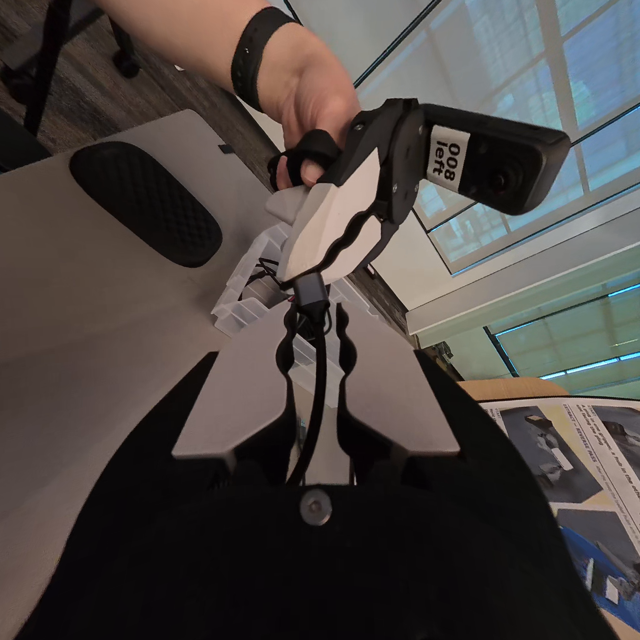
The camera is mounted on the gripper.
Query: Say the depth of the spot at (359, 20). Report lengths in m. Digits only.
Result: 1.942
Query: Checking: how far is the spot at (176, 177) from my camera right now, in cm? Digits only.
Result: 43.8
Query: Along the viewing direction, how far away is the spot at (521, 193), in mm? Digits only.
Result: 158
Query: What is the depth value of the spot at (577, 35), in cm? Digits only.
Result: 191.6
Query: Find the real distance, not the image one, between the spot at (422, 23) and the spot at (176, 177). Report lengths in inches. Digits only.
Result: 102.8
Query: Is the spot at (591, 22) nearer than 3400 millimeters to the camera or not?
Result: Yes.
